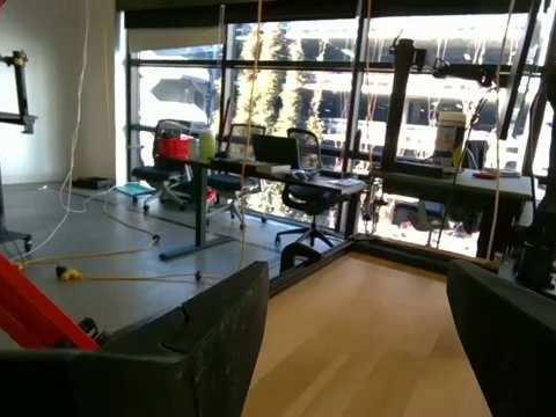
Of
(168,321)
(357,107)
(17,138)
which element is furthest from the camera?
(17,138)

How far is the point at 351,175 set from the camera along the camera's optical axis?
2.721 meters

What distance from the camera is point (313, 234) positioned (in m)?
3.013

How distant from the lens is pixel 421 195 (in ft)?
3.480

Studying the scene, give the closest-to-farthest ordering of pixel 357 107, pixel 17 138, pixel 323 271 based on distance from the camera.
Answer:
pixel 323 271 < pixel 357 107 < pixel 17 138

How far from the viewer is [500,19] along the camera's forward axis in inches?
90.10

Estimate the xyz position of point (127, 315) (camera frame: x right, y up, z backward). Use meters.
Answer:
(-0.773, -0.559, -2.029)

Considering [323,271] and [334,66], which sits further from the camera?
[334,66]

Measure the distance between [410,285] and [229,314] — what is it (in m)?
0.649

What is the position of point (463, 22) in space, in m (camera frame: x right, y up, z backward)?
(1.256, 1.258, -2.412)

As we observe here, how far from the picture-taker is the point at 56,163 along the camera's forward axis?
4017 millimetres

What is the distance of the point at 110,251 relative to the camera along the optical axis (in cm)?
280.4

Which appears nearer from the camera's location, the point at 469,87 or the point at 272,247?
the point at 469,87

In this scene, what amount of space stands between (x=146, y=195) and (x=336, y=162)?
84.72 inches

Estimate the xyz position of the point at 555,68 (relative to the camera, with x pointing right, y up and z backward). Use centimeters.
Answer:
(47.3, 23.9, -59.0)

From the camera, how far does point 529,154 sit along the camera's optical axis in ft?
7.014

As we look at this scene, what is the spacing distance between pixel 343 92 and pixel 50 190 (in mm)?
3300

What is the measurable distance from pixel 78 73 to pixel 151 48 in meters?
0.761

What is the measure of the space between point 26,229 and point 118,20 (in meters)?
2.232

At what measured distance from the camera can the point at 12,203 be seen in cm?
374.2

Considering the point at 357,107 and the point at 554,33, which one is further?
the point at 357,107

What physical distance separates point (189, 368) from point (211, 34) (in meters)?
3.858

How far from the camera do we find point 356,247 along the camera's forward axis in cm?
82.2
